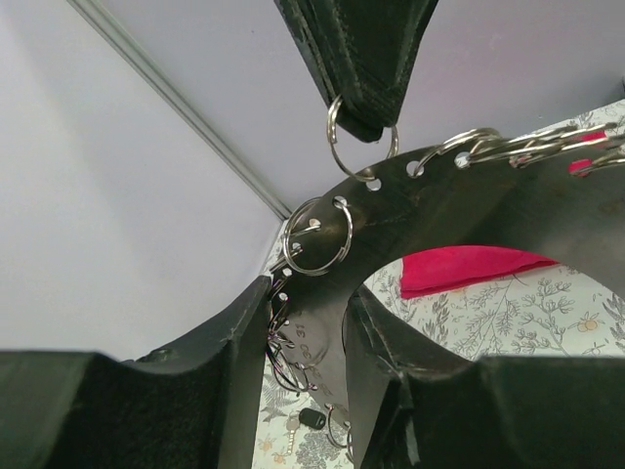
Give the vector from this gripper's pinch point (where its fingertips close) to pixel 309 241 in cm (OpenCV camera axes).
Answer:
(0.2, -1.8, -3.1)

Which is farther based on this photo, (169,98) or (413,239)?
(169,98)

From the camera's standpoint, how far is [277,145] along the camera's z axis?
86.6cm

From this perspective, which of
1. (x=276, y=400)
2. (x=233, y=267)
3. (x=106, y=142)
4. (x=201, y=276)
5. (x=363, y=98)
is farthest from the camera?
(x=233, y=267)

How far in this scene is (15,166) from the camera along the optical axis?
57.9 cm

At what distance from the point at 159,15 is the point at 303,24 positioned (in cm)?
77.8

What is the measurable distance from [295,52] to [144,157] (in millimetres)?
359

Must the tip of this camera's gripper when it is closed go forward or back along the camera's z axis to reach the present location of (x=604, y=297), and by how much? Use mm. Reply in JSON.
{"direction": "forward", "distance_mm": 245}

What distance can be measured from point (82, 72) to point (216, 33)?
257 millimetres

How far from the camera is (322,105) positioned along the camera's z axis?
0.757 metres

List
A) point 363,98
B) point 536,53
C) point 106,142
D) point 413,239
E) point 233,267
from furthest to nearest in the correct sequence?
point 233,267 > point 106,142 > point 536,53 > point 413,239 > point 363,98

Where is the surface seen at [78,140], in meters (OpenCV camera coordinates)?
(-0.415, -0.175, 0.660)

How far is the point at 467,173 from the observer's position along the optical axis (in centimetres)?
10.4

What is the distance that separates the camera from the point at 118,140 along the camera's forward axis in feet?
2.352

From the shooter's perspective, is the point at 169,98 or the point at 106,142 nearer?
the point at 106,142

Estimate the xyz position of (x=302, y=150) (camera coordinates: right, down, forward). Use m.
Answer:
(-0.028, -0.200, 0.858)

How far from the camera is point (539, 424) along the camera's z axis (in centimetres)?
3.0

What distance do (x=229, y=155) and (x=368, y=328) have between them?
86.9cm

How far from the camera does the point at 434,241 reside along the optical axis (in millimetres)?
111

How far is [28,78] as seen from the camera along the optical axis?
62.1 centimetres

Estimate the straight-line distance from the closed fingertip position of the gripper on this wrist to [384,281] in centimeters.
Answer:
48.0

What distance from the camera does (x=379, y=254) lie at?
0.114 meters

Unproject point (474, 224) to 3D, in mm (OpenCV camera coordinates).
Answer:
(45, -4, 108)

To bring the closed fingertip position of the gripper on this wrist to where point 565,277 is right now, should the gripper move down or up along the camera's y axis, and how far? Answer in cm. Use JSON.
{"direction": "down", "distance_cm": 2.5}

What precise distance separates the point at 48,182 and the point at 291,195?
0.523 m

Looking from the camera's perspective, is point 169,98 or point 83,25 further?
point 169,98

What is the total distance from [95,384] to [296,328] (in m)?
0.096
